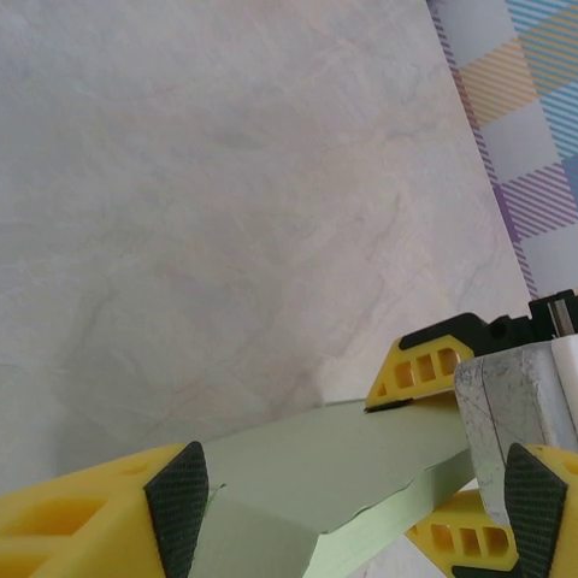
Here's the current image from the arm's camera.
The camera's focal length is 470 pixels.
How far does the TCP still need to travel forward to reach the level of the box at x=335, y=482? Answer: 35 mm
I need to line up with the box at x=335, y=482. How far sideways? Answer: Left: 6 mm
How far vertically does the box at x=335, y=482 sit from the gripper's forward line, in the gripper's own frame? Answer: Down: 42 mm
